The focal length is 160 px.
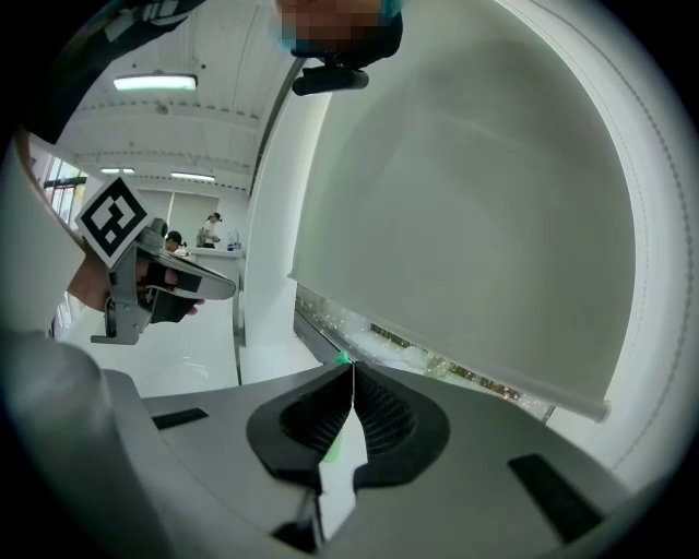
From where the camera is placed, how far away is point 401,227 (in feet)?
0.798

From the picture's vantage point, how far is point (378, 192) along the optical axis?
0.935 ft

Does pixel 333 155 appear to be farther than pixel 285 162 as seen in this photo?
No

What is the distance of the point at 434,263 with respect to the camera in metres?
0.200

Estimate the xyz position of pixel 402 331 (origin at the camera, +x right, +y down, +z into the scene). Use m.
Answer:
(0.076, 0.076, 0.226)

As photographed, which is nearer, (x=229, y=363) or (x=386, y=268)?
(x=386, y=268)

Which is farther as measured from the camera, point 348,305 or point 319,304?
point 319,304

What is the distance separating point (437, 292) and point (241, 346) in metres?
0.752

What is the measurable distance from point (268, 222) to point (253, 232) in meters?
0.069

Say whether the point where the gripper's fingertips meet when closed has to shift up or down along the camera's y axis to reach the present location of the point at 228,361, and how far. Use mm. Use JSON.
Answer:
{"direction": "down", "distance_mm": 175}

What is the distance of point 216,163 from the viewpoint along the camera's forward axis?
294.2cm

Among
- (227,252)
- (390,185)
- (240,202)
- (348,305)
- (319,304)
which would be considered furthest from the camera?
(240,202)

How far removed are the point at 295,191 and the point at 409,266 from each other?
63.4cm

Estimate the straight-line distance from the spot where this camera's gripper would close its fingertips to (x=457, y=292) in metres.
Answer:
0.155

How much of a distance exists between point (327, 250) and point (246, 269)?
15.58 inches

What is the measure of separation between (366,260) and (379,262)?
0.034 m

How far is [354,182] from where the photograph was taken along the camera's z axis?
1.149 ft

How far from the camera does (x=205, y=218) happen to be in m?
4.381

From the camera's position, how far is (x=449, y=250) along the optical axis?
183 mm

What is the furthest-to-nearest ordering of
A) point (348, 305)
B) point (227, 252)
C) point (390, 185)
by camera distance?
point (227, 252) > point (348, 305) > point (390, 185)

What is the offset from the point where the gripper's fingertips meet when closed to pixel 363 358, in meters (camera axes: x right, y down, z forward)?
(0.057, 0.255, 0.488)

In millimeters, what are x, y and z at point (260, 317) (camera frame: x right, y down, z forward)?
(-377, 164, 638)

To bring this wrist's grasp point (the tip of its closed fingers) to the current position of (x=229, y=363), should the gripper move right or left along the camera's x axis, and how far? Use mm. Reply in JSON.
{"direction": "left", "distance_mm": 318}

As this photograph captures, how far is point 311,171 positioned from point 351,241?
49.1 cm

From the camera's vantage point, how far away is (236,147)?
250.0cm

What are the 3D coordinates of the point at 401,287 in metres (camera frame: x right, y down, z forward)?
(0.077, 0.014, 0.240)

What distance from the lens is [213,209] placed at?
14.611 feet
